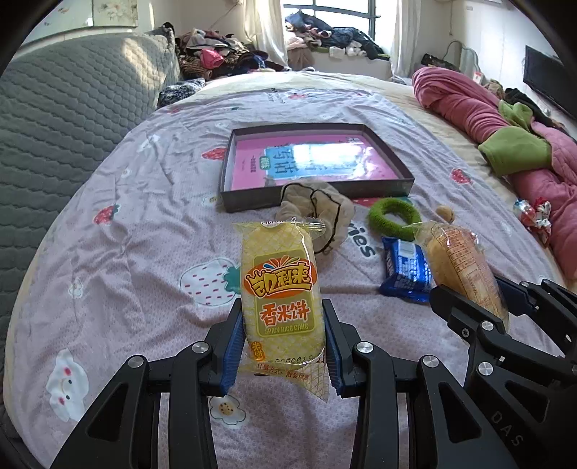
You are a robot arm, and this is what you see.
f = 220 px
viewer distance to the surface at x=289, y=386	15.8cm
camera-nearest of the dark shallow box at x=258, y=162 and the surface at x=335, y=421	the surface at x=335, y=421
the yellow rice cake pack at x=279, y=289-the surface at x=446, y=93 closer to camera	the yellow rice cake pack at x=279, y=289
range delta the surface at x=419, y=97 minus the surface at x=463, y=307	61.3cm
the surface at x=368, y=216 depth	27.2cm
